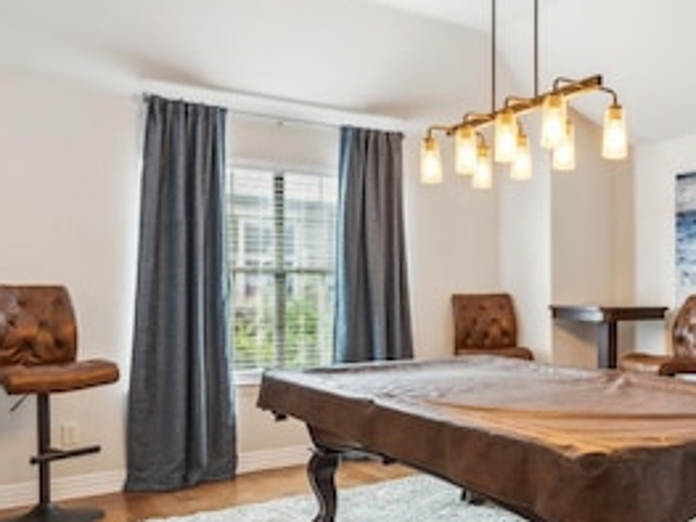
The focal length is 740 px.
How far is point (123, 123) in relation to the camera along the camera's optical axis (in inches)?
193

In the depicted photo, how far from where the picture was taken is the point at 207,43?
4777mm

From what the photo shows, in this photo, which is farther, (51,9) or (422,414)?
(51,9)

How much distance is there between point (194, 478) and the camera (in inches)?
187

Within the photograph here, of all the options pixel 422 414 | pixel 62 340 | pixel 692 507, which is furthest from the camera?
pixel 62 340

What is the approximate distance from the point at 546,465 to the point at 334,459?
6.28ft

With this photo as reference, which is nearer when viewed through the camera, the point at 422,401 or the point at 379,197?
the point at 422,401

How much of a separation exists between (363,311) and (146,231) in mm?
1459

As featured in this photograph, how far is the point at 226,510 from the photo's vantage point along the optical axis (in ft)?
13.6

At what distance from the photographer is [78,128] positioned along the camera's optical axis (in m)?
4.78

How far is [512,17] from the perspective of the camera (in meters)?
4.94

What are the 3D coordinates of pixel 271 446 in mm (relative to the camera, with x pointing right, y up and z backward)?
(-452, -1234, -5176)

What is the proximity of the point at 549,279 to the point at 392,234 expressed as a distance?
1201 millimetres

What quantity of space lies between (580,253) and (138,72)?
3.19m

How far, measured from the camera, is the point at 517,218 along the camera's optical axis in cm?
576

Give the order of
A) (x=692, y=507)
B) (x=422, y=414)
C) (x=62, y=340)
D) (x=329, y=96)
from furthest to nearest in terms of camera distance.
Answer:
1. (x=329, y=96)
2. (x=62, y=340)
3. (x=422, y=414)
4. (x=692, y=507)

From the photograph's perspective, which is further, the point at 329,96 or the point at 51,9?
the point at 329,96

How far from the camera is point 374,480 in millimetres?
4587

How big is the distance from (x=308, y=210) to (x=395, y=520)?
2447 mm

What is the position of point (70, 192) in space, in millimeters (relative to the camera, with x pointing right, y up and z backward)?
(-1487, 382, -4755)

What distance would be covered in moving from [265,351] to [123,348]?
0.90 metres

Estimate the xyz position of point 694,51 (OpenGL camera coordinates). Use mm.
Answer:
(2157, 1319, -4288)

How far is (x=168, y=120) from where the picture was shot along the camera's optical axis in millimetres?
4870
